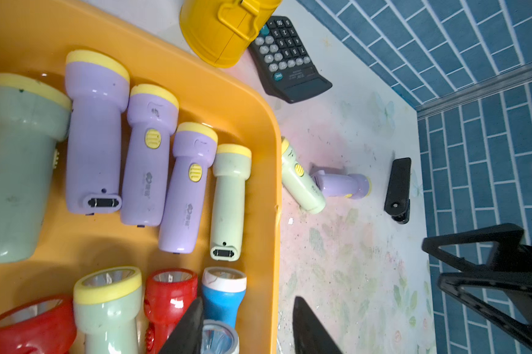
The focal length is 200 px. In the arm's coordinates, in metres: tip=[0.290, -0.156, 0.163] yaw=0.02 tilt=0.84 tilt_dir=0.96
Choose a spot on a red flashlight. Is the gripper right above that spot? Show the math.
Red flashlight: at (33, 329)
Going straight down, the gripper lands at: (170, 257)
Offset right in the picture ~ -0.092 m
Offset up in the picture ~ -0.028 m
Picture right, in the arm's axes = (cos(yaw), sin(yaw)) = (cos(0.02), sin(0.02)) = (1.000, 0.020)
Picture up, in the arm's axes = (-sin(yaw), cos(yaw)) = (-0.020, 1.000)
Move = offset right * picture right + offset up * picture up = -0.092 * (1.000, 0.020) + (-0.028) * (-0.020, 1.000) = (-0.091, -0.030) m
Target = tip + move = (0.290, -0.156) + (-0.091, -0.030) = (0.199, -0.186) m
Distance to move = sqrt((-0.091)**2 + (-0.030)**2) = 0.096 m
Lined up (within 0.02 m)? 0.096 >= 0.02, so no
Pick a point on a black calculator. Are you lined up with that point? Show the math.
Black calculator: at (291, 80)
Going straight down, the gripper lands at: (170, 257)
Offset right in the picture ~ 0.159 m
Offset up in the picture ~ 0.237 m
Picture right, in the arm's axes = (cos(yaw), sin(yaw)) = (cos(0.02), sin(0.02)) = (1.000, 0.020)
Picture up, in the arm's axes = (-sin(yaw), cos(yaw)) = (-0.020, 1.000)
Move = offset right * picture right + offset up * picture up = 0.159 * (1.000, 0.020) + 0.237 * (-0.020, 1.000) = (0.154, 0.240) m
Target = tip + move = (0.290, -0.156) + (0.154, 0.240) = (0.444, 0.084) m
Distance to move = sqrt(0.154**2 + 0.240**2) = 0.285 m
Lined up (within 0.02 m)? 0.285 >= 0.02, so no
